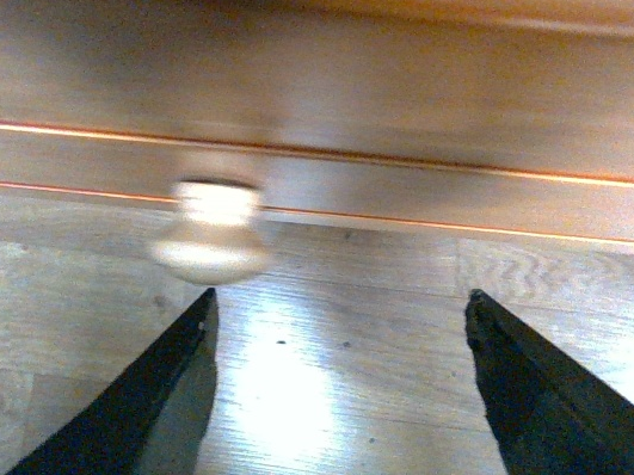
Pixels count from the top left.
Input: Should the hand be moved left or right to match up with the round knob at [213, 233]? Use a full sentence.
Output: To bring the tool in line with the round knob at [213, 233], nudge it left.
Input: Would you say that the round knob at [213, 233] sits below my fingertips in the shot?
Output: No.
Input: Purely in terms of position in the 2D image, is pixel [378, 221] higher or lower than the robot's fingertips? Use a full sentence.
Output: In the 2D image, pixel [378, 221] appears higher than the robot's fingertips.
